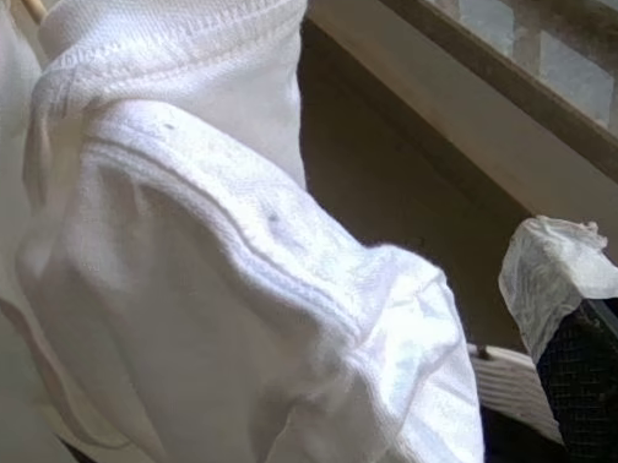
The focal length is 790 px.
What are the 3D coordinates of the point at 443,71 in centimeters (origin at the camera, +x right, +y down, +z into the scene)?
(13.4, -16.6, 88.7)

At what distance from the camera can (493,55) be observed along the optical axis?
74.8 cm

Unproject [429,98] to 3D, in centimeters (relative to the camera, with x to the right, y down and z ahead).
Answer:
(13.1, -15.0, 95.9)

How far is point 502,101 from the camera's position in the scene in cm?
81.2

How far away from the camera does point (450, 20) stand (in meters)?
0.792

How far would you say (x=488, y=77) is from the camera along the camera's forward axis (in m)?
0.779

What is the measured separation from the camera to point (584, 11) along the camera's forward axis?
0.739 meters

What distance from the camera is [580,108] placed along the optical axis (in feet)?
2.245

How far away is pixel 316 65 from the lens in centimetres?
121.1

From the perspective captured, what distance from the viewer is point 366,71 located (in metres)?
1.084

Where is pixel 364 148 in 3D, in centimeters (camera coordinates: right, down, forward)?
(6.8, -10.8, 109.6)

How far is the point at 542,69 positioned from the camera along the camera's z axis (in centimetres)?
71.7
